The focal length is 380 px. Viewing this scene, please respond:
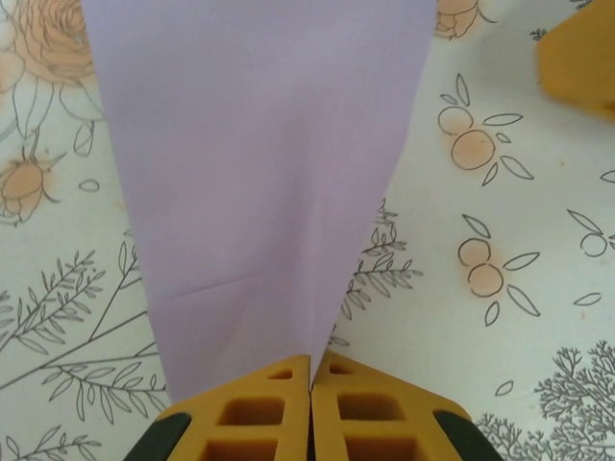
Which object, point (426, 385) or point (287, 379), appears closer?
point (287, 379)

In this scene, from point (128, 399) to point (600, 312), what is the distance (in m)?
0.131

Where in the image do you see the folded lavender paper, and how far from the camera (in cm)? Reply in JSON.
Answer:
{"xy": [260, 163], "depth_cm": 11.0}

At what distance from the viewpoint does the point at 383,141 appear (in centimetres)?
11.0

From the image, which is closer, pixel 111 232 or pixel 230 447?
pixel 230 447

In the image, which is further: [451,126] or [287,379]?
[451,126]

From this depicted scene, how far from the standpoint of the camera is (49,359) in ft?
0.348

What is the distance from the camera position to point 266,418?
0.238ft

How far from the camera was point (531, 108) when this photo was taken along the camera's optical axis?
109 mm

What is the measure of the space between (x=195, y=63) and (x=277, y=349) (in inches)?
3.43

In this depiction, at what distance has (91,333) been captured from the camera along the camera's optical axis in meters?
0.107

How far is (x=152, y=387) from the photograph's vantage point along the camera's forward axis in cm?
10.4

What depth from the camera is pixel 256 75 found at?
0.112 m

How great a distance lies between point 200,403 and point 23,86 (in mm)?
114

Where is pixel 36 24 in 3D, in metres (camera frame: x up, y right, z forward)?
(0.066, -0.085, 0.120)

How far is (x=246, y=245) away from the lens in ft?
0.354

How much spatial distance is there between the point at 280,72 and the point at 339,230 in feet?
0.163

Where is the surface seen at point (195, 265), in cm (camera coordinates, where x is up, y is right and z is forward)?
(-1.0, -3.1, 10.8)
